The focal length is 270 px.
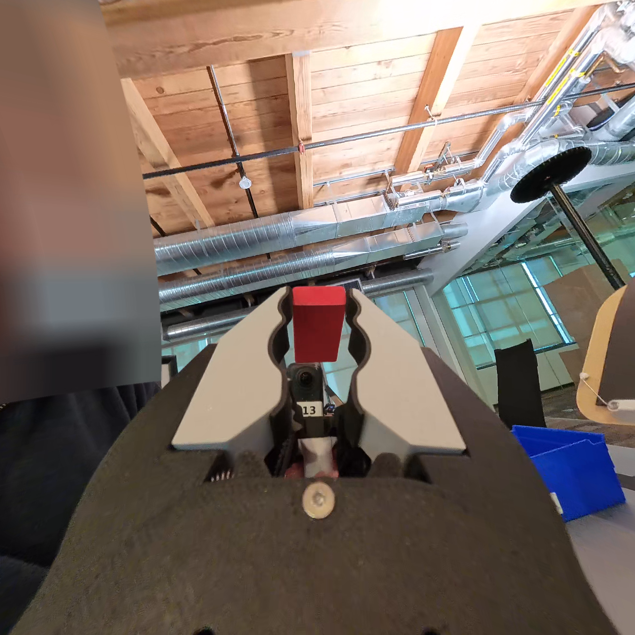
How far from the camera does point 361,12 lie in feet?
4.848

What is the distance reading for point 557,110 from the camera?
2651mm

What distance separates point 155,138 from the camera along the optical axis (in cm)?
214.6

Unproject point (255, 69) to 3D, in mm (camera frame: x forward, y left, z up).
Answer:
(2066, 481, 1924)

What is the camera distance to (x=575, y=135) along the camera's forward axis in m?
2.683

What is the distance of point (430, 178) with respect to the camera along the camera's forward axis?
3.092 metres

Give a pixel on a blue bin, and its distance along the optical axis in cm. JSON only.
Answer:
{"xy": [577, 481], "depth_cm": 42.9}

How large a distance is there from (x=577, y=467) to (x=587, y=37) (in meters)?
3.269

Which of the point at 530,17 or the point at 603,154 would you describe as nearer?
the point at 530,17

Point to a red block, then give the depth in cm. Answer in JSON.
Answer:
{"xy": [318, 323], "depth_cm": 15.5}

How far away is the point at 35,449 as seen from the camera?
0.226 m

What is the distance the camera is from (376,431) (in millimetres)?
68

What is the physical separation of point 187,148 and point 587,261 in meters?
6.291

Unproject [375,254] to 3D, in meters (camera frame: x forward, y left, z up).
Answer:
(3.904, -0.851, 0.923)

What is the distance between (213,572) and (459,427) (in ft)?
0.195

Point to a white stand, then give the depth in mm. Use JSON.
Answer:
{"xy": [601, 360], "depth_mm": 385}

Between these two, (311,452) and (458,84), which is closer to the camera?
(311,452)

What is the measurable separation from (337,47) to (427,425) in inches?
114.70

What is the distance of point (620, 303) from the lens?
0.409m

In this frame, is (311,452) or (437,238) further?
(437,238)
